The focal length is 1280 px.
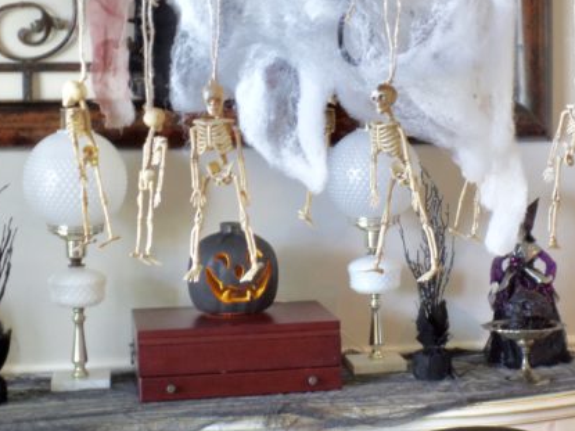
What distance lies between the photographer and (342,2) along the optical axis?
162cm

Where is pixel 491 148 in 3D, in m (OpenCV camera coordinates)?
(0.32, -0.11, 2.01)

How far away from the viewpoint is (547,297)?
239cm

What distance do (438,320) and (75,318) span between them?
680mm

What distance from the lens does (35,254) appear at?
2.59 m

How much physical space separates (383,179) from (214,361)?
44cm

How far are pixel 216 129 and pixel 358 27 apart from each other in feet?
1.54

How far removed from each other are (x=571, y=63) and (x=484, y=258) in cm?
45

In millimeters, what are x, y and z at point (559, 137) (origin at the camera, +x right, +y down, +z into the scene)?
(281, -81, 1312)

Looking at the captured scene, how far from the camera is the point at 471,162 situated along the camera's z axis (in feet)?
6.83

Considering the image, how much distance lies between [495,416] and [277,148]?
0.61 metres

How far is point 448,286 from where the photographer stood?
2.66 metres

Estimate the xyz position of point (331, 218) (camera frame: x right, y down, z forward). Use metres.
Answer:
(0.09, 0.01, 2.62)

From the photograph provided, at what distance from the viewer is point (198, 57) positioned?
2.26 meters

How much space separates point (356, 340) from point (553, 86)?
67 cm

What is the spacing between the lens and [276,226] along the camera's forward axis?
2.63 meters

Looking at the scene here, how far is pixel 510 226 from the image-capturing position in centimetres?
218

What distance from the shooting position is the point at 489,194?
2.12 meters
